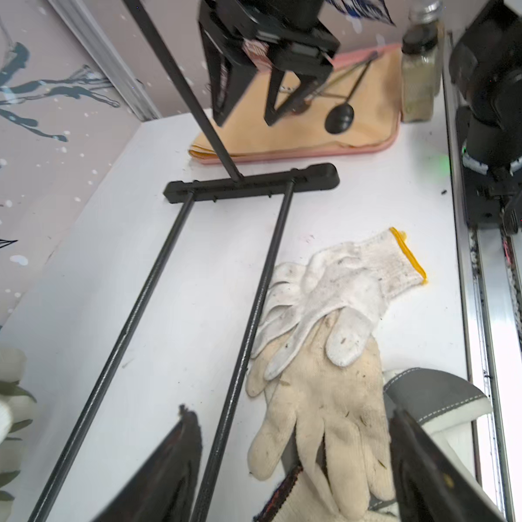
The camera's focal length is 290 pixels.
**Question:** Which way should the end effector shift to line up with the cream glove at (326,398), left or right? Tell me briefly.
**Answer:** Right, I think.

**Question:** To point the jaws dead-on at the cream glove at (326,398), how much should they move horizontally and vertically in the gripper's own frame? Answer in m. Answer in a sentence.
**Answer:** It's 0.031 meters right and 0.132 meters down.

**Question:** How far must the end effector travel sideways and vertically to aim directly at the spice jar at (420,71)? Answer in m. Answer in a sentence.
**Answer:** Move 0.171 meters right and 0.115 meters up.

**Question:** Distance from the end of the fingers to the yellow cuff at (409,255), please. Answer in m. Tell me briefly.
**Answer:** 0.273 meters, roughly.

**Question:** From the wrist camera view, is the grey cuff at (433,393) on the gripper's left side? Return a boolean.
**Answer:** false

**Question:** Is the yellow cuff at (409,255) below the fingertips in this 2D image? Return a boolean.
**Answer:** False.

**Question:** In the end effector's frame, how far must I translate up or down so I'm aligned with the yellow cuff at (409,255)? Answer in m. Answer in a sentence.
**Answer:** Shift 0.061 meters down.

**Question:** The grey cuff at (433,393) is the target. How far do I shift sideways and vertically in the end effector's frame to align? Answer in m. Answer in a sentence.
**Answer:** Move the gripper 0.113 meters right and 0.109 meters down.

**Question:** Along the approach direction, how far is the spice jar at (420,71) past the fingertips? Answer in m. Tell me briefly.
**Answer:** 0.384 meters in the pointing direction.

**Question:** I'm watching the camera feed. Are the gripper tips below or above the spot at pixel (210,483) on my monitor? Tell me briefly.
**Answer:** In the shot, the gripper tips are above the spot at pixel (210,483).

